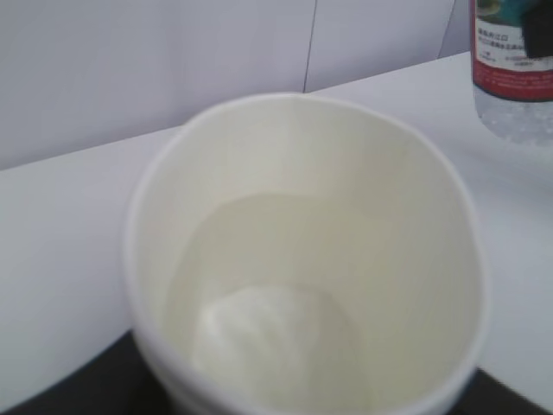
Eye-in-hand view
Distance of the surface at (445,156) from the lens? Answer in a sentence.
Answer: The estimated depth of the surface at (445,156) from the camera is 0.373 metres.
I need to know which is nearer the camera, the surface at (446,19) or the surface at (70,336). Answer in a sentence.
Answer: The nearer to the camera, of the surface at (446,19) and the surface at (70,336), is the surface at (70,336).
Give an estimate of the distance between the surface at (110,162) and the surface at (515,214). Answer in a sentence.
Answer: The segment joining the surface at (110,162) and the surface at (515,214) has a length of 0.294 metres.
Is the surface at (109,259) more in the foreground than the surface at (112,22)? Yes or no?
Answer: Yes
